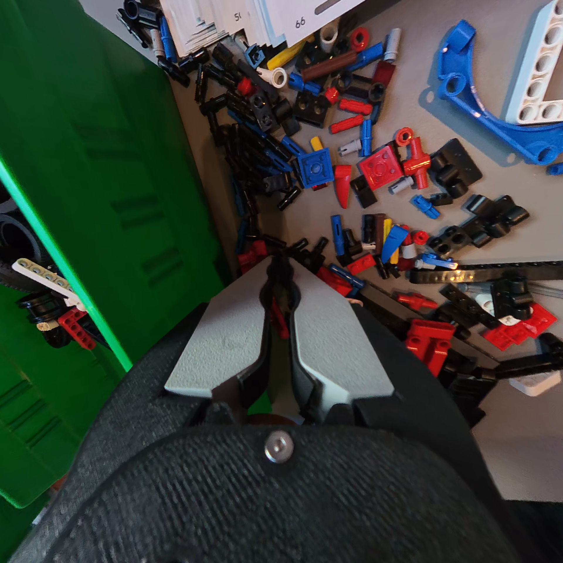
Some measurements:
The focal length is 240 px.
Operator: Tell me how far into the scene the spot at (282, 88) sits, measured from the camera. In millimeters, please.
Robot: 113 millimeters
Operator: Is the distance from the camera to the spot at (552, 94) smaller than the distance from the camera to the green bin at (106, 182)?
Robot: No
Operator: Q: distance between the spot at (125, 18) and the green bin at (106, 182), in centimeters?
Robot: 10.1 centimeters
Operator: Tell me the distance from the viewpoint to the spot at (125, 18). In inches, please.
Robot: 4.5 inches
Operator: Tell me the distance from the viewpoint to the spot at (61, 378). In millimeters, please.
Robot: 224 millimeters
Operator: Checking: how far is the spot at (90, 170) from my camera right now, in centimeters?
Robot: 7.3 centimeters
